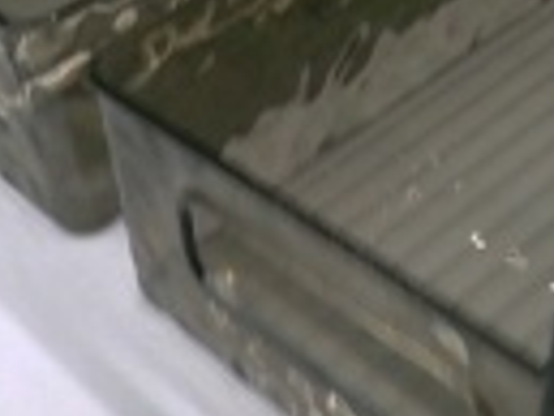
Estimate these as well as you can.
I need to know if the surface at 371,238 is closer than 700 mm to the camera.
yes

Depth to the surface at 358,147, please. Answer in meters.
approximately 0.305 m

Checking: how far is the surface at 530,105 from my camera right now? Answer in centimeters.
approximately 31.6 cm

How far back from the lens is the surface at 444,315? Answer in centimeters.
approximately 15.8 cm

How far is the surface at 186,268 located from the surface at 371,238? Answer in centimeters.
approximately 6.8 cm

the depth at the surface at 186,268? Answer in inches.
approximately 9.0 in

